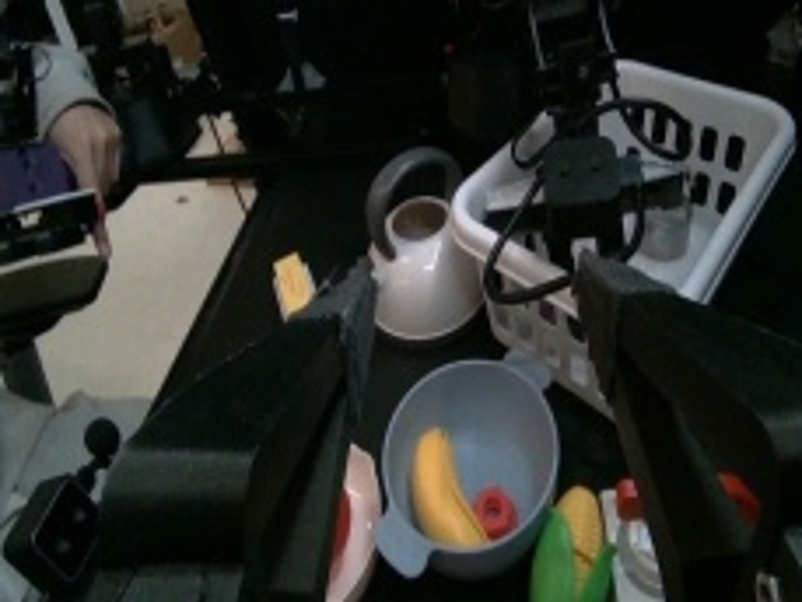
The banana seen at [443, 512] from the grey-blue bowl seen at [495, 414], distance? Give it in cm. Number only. 8.2
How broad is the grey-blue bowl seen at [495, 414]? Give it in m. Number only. 0.121
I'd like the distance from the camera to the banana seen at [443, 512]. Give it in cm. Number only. 36.9
